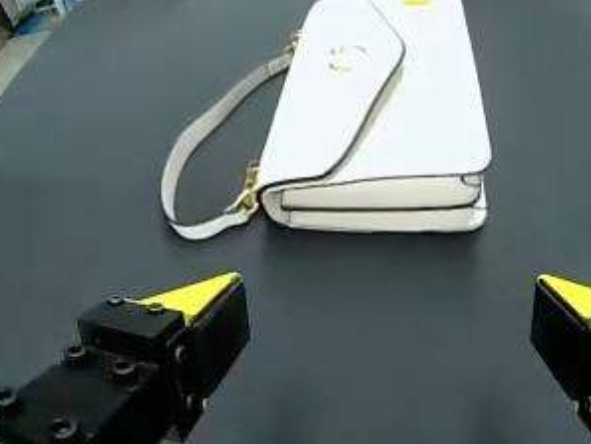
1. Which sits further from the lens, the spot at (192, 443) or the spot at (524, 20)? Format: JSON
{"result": "spot at (524, 20)"}
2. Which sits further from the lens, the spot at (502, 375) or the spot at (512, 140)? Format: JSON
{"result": "spot at (512, 140)"}
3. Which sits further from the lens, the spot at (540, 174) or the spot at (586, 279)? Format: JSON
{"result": "spot at (540, 174)"}
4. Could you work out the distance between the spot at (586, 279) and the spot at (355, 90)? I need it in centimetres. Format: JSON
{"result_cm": 19.0}
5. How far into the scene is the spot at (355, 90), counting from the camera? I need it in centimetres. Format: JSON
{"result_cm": 25.5}
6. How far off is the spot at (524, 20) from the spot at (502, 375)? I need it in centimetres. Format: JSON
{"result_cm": 34.9}
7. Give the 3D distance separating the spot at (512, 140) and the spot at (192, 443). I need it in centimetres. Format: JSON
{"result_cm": 30.0}
